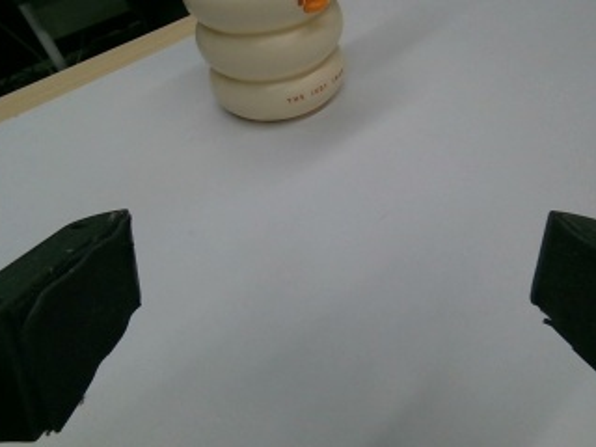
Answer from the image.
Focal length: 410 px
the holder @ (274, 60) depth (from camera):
25.3 centimetres
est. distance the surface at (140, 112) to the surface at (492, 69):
27.6 centimetres
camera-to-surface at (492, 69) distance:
30.4 centimetres
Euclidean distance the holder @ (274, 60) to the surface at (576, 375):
22.8 centimetres
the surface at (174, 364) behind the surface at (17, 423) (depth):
12.2 centimetres
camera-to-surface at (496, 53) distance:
31.9 centimetres
